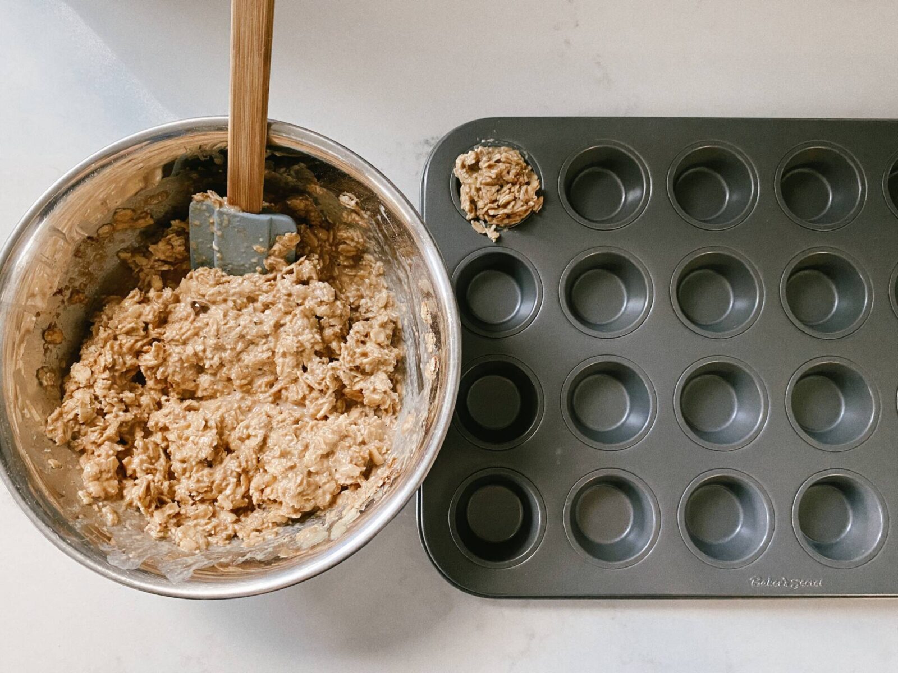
Of the muffin cup cavity at x=839, y=519 and the gray spatula head at x=233, y=236, the one sitting further away is the muffin cup cavity.
The distance from the oat batter in bowl at x=236, y=386 to the muffin cup cavity at x=839, y=519 is 333 mm.
The spot at x=550, y=164 and the empty muffin cup at x=612, y=518 are 193 mm apart.
Between the empty muffin cup at x=612, y=518 and the spot at x=186, y=480, the one closer to the camera is the spot at x=186, y=480.
The oat batter in bowl at x=236, y=386 lies at roughly 374 mm from the camera.
The z-distance from the camera to the spot at x=550, y=164 is 411 mm.
